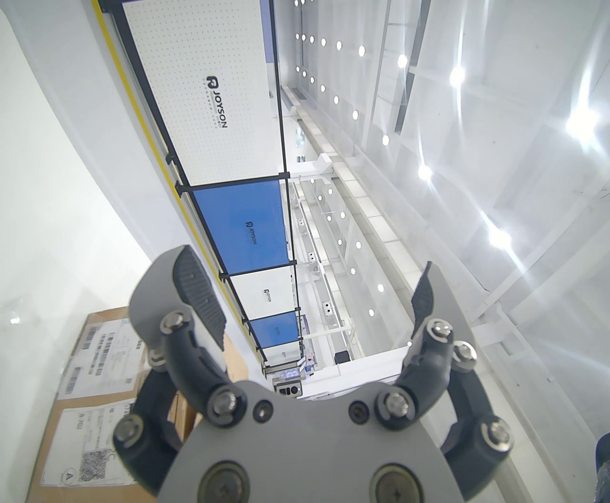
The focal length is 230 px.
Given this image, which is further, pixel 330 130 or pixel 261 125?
pixel 330 130

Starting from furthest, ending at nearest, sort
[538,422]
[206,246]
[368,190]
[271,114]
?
[368,190] → [538,422] → [206,246] → [271,114]

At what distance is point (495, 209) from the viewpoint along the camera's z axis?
150.99 inches

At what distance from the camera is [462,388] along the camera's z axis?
0.234ft

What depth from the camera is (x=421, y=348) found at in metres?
0.076

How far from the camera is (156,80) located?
1675mm

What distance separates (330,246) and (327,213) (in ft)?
3.252

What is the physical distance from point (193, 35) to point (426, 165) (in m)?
4.806

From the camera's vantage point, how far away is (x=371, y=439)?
5.0 cm

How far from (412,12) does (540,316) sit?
590.5 centimetres

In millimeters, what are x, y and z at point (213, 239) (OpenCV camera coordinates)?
(-1224, -153, 2858)

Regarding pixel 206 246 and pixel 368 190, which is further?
pixel 368 190

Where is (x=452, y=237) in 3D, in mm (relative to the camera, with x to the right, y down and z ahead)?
(3002, -303, 4756)

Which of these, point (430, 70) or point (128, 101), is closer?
point (128, 101)

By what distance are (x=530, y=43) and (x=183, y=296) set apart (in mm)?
5121

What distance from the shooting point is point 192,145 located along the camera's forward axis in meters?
2.074

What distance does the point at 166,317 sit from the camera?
7.7 cm

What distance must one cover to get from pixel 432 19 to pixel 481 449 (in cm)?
649.8

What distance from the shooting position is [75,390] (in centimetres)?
23.9

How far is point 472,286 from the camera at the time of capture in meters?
4.542

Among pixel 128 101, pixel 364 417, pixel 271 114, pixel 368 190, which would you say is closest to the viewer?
pixel 364 417

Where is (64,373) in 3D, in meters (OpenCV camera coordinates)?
(-0.300, 0.148, 0.252)

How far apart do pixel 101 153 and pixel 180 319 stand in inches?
69.87
